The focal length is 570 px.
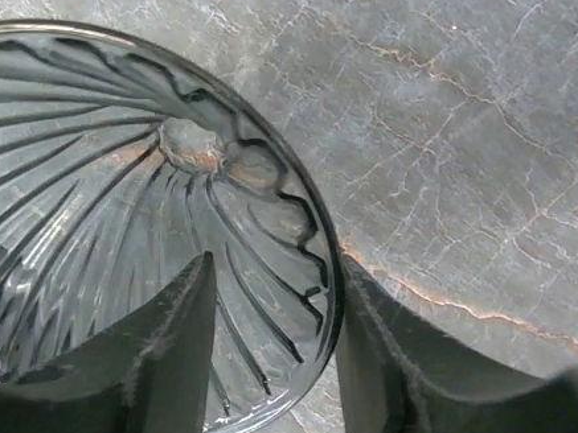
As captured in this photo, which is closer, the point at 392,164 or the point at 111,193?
the point at 392,164

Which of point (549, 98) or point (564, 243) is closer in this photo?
point (549, 98)

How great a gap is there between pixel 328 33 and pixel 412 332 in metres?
0.109

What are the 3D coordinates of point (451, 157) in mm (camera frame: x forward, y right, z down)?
(188, 53, -19)

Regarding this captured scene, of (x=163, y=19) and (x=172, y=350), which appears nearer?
(x=172, y=350)

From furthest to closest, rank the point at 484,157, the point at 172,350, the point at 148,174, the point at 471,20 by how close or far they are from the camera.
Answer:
the point at 148,174, the point at 484,157, the point at 471,20, the point at 172,350

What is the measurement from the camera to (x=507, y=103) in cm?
17.7

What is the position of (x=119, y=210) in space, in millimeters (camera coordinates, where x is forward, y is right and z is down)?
(219, -65, -2)

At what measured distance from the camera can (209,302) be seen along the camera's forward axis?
129mm

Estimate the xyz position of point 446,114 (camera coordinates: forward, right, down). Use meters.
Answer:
(0.181, 0.050, -0.033)

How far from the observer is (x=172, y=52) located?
18.1cm

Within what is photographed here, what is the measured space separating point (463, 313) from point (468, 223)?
0.039 m

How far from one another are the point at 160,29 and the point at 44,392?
0.467 ft

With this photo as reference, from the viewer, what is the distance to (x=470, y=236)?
20.2 centimetres

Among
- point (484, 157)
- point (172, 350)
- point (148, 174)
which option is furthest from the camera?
point (148, 174)

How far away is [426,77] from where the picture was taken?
0.578ft

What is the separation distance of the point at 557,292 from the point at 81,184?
7.11 inches

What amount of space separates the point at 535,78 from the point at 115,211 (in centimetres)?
15.4

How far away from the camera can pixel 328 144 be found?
191 millimetres

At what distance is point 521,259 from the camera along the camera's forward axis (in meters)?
0.204

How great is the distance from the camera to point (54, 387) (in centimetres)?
6.4

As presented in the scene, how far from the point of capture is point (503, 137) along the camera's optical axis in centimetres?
18.3
